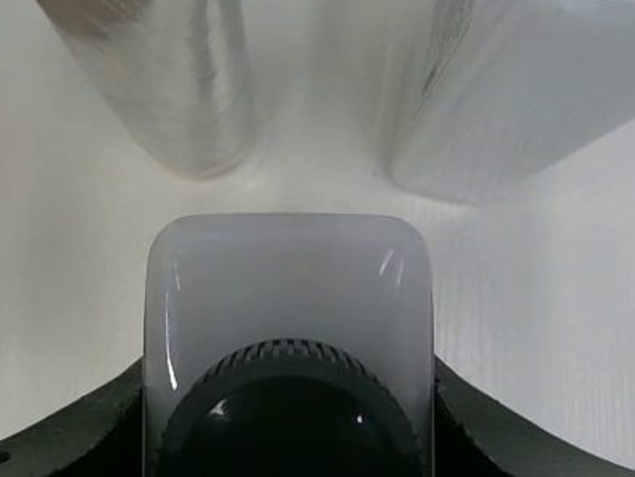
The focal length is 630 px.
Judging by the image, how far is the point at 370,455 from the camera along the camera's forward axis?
0.264ft

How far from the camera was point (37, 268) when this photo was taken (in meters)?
0.257

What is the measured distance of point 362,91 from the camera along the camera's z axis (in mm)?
270

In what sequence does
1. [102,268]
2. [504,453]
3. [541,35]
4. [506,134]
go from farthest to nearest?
1. [102,268]
2. [506,134]
3. [541,35]
4. [504,453]

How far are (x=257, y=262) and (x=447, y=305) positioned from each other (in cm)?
17.3

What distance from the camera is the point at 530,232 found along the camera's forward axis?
265 millimetres

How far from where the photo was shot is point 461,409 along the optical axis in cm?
9.5

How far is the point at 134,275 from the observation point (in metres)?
0.258

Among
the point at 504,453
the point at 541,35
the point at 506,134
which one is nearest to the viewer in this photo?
the point at 504,453

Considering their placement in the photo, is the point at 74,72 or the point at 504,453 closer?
the point at 504,453

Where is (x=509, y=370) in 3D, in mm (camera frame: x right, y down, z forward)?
(79, 55, 258)

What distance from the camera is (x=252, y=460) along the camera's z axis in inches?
3.12

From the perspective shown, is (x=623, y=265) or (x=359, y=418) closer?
(x=359, y=418)

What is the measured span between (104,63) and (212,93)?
1.18 inches

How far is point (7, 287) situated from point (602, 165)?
25.7 centimetres

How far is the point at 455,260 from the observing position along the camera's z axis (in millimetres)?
263

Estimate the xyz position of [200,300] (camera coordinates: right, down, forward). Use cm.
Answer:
(-1.9, 1.0, 10.1)

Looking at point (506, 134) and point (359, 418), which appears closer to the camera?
point (359, 418)

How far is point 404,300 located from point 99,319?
0.609ft

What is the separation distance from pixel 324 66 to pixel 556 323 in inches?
5.76

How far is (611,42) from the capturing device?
11.6cm

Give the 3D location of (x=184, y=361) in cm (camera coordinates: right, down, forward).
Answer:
(-2.1, 2.0, 10.0)

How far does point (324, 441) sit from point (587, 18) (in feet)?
0.282
